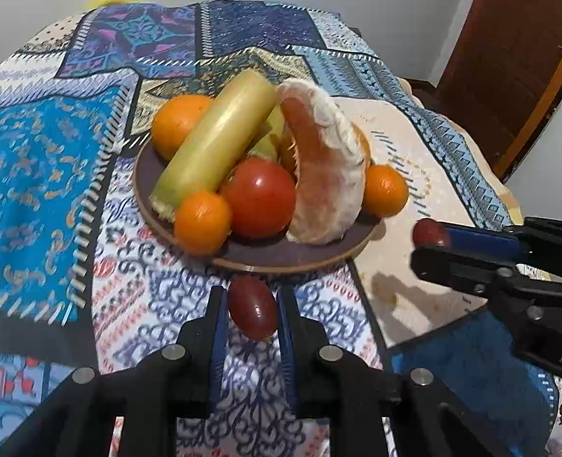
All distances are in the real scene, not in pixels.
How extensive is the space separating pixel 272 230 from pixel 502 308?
132mm

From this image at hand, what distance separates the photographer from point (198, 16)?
0.425 m

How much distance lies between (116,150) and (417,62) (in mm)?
2175

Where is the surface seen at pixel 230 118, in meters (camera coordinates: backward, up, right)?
(-0.178, 0.069, -0.031)

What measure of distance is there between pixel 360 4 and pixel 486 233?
5.376ft

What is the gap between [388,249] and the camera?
0.220 m

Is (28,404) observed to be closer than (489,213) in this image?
Yes

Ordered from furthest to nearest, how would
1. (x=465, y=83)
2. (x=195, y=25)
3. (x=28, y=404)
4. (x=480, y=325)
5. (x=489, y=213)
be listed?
(x=465, y=83) > (x=195, y=25) > (x=489, y=213) > (x=480, y=325) > (x=28, y=404)

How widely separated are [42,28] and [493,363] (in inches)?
59.43

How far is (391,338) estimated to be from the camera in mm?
176

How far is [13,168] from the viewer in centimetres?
17.0

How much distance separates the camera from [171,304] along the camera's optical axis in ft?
0.538

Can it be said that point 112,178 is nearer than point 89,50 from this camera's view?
Yes

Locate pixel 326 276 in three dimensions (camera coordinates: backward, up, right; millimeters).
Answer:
(-193, -31, 30)

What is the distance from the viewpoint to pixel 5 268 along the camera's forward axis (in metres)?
0.134

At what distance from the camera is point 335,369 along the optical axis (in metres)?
0.074

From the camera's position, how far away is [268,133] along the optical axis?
215mm

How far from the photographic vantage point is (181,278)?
17.5 cm

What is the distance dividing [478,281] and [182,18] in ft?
1.812

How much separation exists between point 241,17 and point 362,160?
1.463ft

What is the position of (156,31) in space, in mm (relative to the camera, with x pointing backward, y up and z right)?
(-373, 314, -192)

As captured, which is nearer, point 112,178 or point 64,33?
point 112,178

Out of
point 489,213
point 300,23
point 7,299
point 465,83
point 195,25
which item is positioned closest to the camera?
point 7,299
